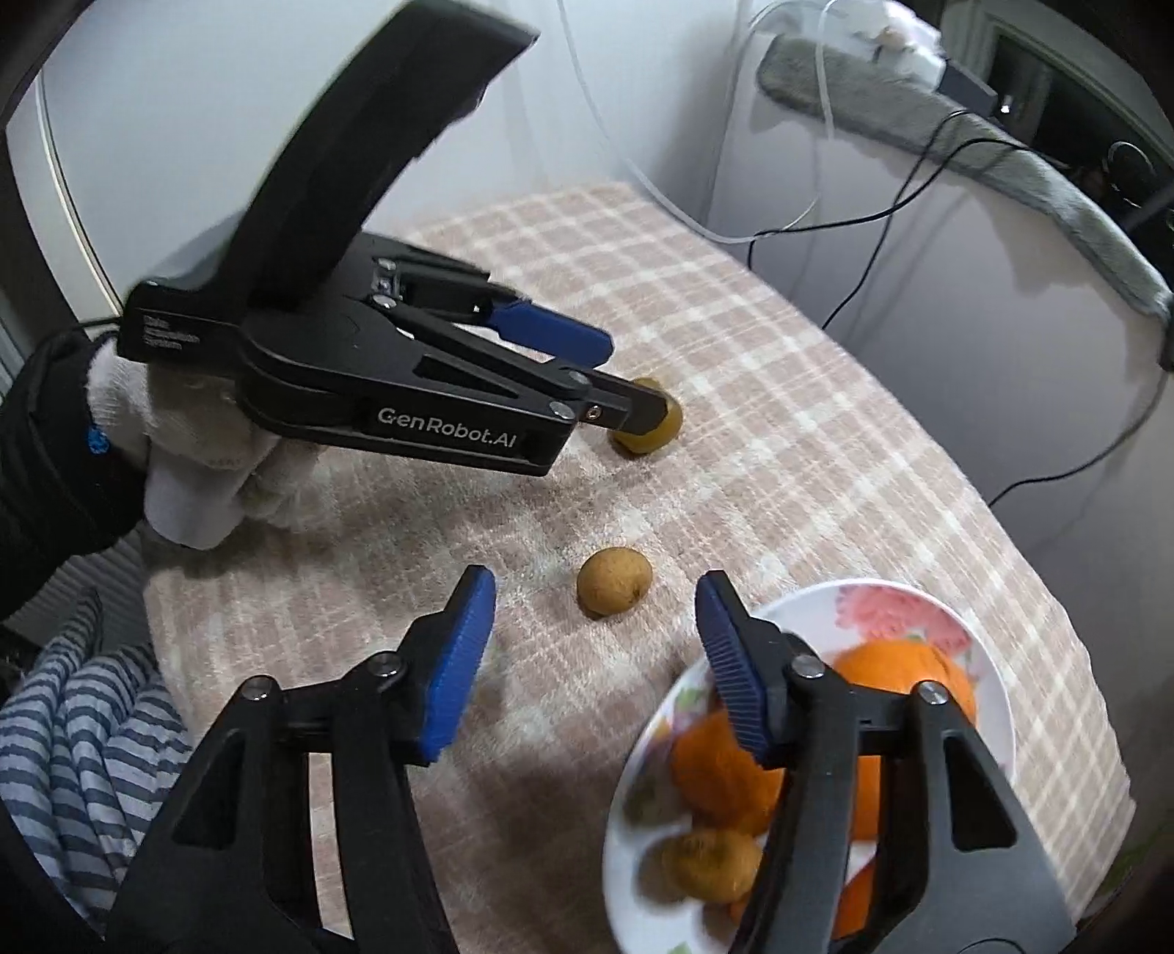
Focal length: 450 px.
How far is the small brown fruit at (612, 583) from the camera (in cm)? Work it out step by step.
True size ≈ 2.8 cm
Edges: (576, 583), (652, 583)
Size in the image = 652 − 576 = 76 px
Depth = focal length × true size ÷ size in the image = 450 × 2.8 ÷ 76 = 16.6 cm
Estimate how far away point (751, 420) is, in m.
0.224
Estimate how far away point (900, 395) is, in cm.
37.7
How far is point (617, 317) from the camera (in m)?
0.261
